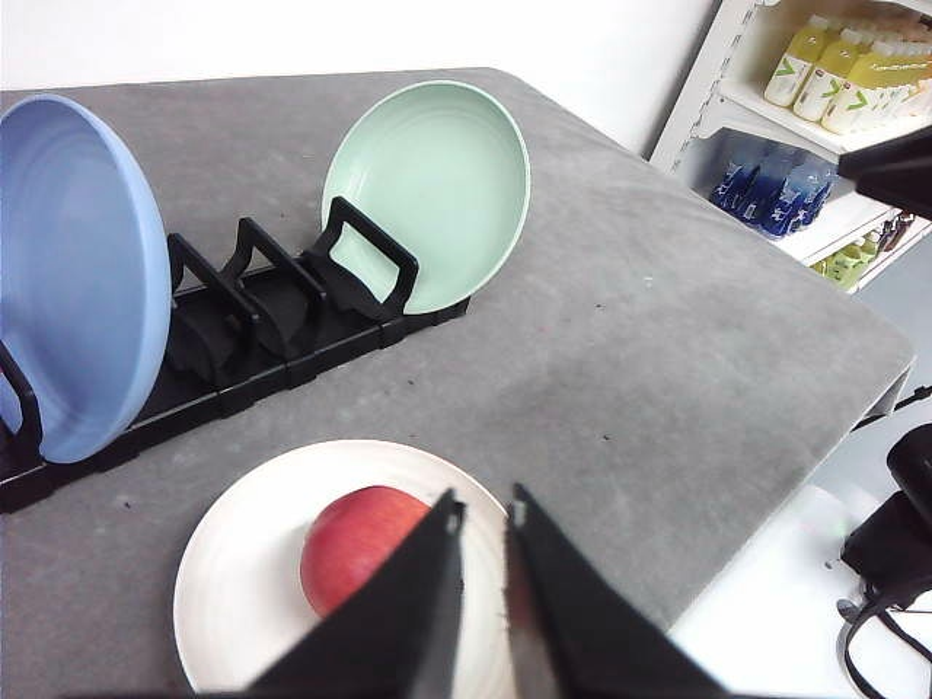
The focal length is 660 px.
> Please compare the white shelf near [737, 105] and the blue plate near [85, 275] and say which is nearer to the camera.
blue plate
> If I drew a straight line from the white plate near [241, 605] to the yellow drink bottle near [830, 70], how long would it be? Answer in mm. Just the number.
1654
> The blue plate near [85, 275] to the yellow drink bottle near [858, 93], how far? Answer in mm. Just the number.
1611
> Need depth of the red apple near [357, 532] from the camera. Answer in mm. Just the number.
343
